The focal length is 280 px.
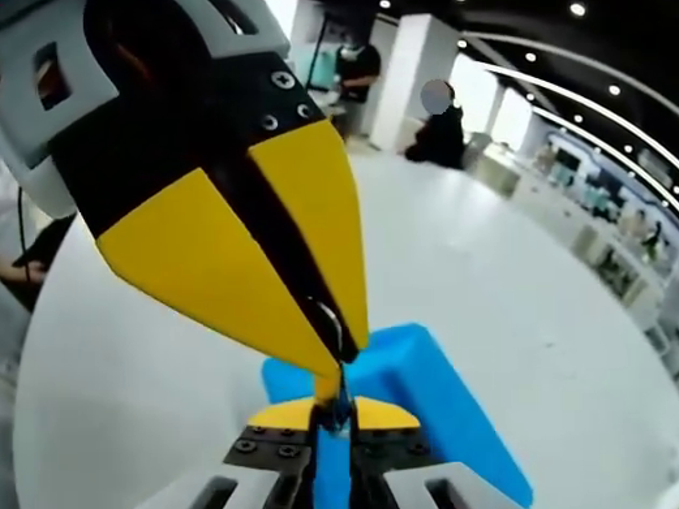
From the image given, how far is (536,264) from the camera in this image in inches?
19.48

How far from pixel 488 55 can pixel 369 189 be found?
4921 mm

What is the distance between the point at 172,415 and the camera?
0.146 metres

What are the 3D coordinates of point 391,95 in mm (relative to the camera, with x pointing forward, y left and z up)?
(3409, -750, 2261)

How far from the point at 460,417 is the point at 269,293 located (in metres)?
0.181

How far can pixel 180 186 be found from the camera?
0.130ft

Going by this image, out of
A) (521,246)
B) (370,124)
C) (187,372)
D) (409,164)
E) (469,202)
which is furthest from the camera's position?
(370,124)

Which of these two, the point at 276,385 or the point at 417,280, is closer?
the point at 276,385

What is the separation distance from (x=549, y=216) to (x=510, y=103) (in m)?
3.533

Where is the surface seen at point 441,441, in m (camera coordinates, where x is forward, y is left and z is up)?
(0.164, -0.078, -0.141)

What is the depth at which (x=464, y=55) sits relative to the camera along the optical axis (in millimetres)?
3385

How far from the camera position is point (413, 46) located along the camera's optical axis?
2.884 m

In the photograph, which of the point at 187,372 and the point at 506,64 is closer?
the point at 187,372

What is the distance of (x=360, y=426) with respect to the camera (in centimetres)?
7.9

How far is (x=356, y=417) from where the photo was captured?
0.084 m

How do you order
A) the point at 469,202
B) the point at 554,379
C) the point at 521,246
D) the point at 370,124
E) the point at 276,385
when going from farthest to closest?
the point at 370,124
the point at 469,202
the point at 521,246
the point at 554,379
the point at 276,385

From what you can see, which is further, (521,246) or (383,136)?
(383,136)

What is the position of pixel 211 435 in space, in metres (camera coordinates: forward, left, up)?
(0.145, 0.088, -0.125)

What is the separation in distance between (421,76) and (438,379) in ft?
13.308

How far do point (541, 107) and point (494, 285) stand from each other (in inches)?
230.48

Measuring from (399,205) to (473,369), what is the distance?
0.363 meters

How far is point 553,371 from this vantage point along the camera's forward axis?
0.256m

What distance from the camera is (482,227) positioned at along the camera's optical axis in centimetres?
56.6
